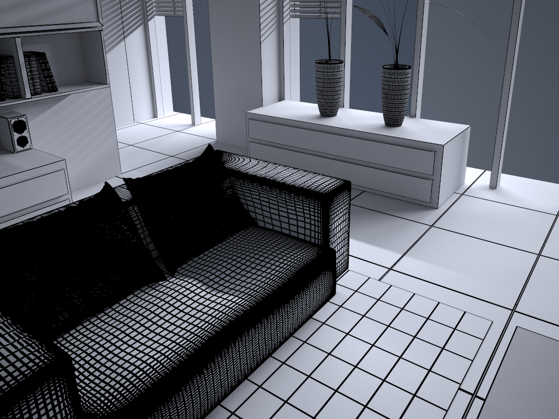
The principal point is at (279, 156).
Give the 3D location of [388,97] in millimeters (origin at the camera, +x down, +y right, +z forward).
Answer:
(-417, 778, 3419)

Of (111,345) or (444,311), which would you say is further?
(444,311)

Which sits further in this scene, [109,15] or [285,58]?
[109,15]

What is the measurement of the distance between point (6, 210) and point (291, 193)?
1.66 m

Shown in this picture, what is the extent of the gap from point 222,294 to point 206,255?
33 centimetres

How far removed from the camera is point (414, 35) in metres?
15.9

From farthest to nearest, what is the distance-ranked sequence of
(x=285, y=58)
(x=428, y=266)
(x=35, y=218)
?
(x=285, y=58)
(x=428, y=266)
(x=35, y=218)

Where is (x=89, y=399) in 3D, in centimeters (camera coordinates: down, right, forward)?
(70, -54, 137)

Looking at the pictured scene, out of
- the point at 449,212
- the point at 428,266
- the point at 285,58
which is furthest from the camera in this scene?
the point at 285,58

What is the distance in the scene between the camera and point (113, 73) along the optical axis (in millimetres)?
5224

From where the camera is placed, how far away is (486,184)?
3611 mm

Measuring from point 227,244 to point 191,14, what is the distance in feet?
11.4

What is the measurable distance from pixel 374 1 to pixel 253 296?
1363 centimetres

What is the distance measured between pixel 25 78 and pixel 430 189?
2657 mm

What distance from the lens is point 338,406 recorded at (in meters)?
1.70

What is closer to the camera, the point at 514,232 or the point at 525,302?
the point at 525,302

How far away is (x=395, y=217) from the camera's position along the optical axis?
3.12 meters

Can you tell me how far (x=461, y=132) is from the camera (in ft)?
11.0

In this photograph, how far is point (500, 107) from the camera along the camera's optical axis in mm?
3357

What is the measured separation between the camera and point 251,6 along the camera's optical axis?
4094 millimetres

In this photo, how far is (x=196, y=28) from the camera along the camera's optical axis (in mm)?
10234

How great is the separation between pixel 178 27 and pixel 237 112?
240 inches

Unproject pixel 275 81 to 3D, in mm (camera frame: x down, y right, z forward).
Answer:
(-687, -37, 4404)
